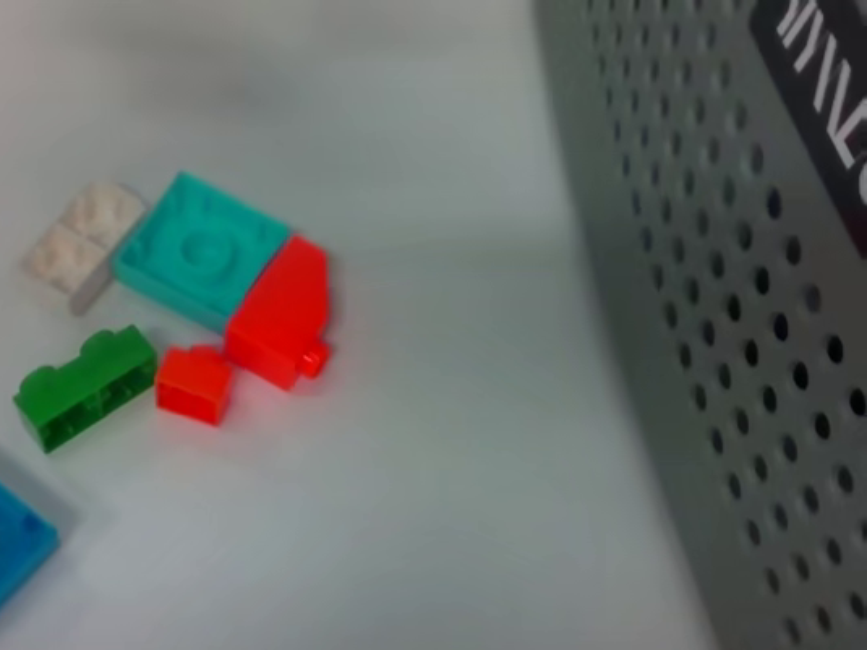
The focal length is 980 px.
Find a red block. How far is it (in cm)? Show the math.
Location: (274, 333)
Edges: (259, 374), (326, 258)
Size in the image = √((326 − 259)² + (374 − 258)²) = 134 px
Physical size ≈ 3.3 cm
Distance from the camera = focal length × physical size ÷ size in the image = 980 × 3.3 ÷ 134 = 24.1 cm
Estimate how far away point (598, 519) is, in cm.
23.5
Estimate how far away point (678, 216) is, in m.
0.215
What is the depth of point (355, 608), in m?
0.218
